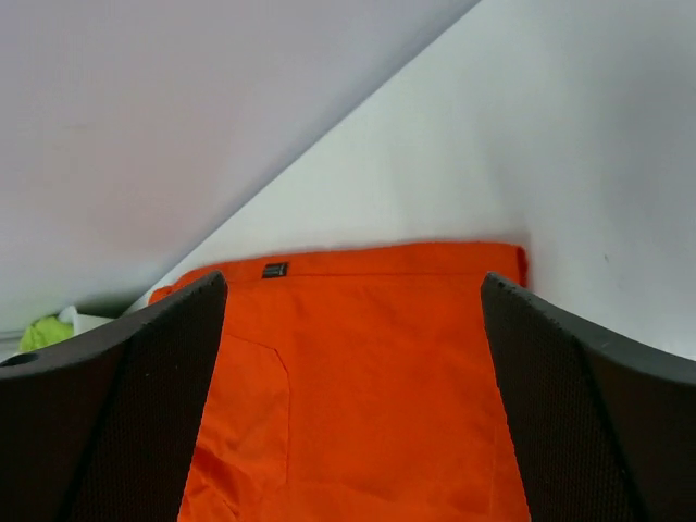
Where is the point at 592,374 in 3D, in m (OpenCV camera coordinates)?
(0.045, 0.019, 0.079)

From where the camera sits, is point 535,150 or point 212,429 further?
point 212,429

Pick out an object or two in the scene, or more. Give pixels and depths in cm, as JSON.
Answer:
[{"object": "tiny dark tag", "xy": [274, 269], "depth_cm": 43.4}]

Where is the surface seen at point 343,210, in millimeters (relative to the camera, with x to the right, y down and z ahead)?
(-4, -52, 372)

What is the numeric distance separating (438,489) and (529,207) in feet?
0.62

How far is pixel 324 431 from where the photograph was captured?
0.36 meters

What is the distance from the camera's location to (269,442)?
1.392 feet

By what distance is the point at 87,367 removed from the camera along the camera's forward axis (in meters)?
0.07

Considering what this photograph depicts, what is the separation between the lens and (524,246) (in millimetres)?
258

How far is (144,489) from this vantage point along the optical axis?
0.295ft

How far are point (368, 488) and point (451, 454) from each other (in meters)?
0.08

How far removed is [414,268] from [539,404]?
0.22m

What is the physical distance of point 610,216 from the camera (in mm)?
225

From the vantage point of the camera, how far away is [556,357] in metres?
0.09

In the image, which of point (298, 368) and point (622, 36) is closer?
point (622, 36)

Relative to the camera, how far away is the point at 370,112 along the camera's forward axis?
1.160ft

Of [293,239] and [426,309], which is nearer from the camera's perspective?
[426,309]

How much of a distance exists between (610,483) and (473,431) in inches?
8.01
